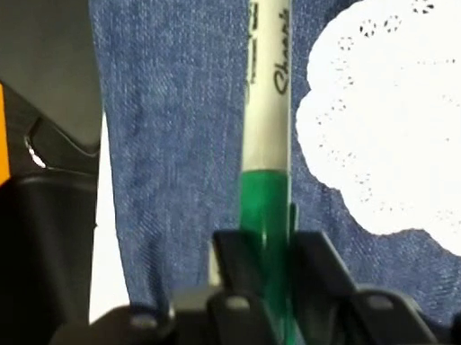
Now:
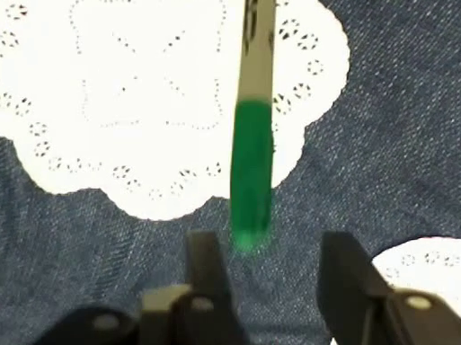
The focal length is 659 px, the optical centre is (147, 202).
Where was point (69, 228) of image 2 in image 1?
[391, 264]
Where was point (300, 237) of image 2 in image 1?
out of view
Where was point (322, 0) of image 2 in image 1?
out of view
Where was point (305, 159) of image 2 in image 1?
out of view
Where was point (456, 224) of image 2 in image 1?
out of view
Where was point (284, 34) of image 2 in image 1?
out of view
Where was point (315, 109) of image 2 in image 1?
out of view
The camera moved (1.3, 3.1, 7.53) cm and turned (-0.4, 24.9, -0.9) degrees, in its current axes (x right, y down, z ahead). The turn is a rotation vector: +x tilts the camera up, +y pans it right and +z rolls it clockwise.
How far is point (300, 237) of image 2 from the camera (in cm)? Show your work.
In image 1: out of view, so can't triangulate
Estimated depth ≈ 51.2 cm
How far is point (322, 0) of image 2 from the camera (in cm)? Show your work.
In image 1: out of view, so can't triangulate
Estimated depth ≈ 40.3 cm
